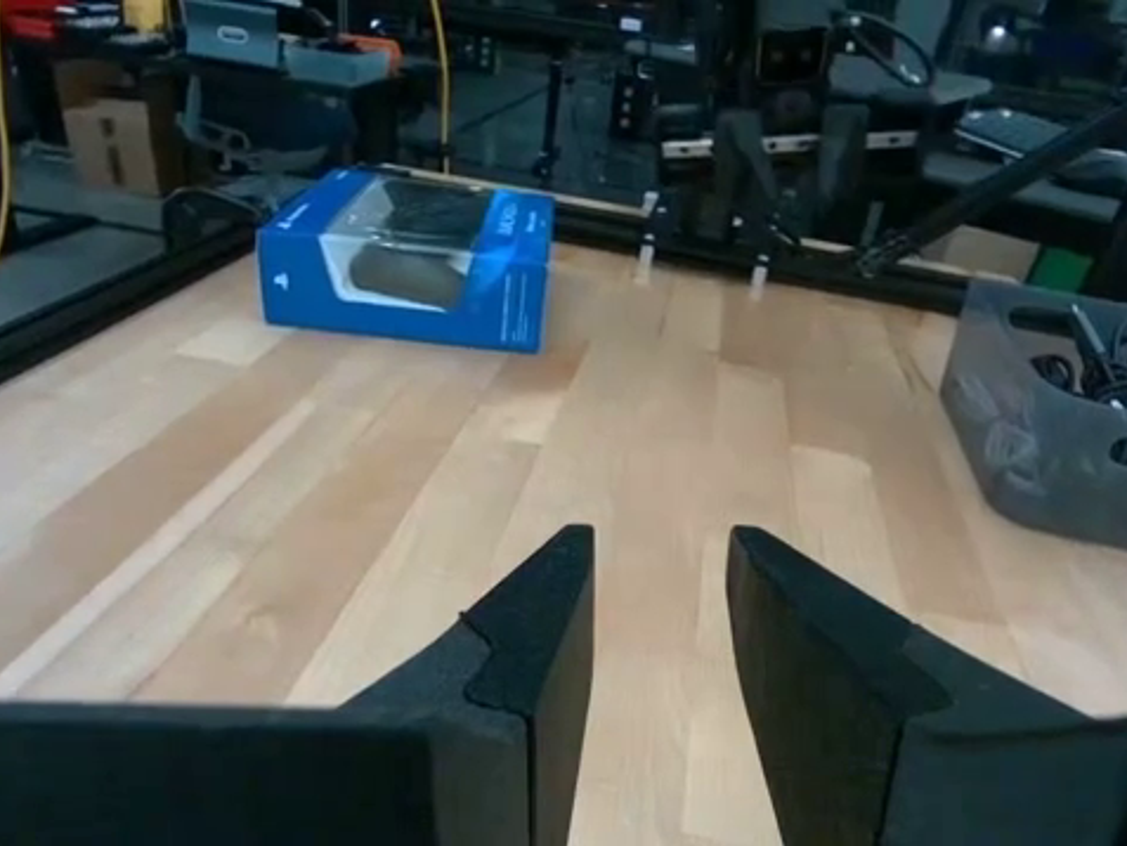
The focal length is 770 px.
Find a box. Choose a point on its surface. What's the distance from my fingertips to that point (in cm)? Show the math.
Where the fingertips would meet: at (661, 566), depth ≈ 11.0 cm
Box: at (402, 258), depth ≈ 49.8 cm
Forward = object depth − fingertip depth = 49.8 − 11.0 = 38.8 cm
Right of the fingertips ≈ -13.2 cm
Down from the fingertips ≈ -13.2 cm
Distance = √(forward² + right² + down²) = √(38.8² + (-13.2)² + (-13.2)²) = 43.1 cm
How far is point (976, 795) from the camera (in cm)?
4.7
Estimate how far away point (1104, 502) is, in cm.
40.4
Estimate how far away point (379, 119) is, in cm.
220.2
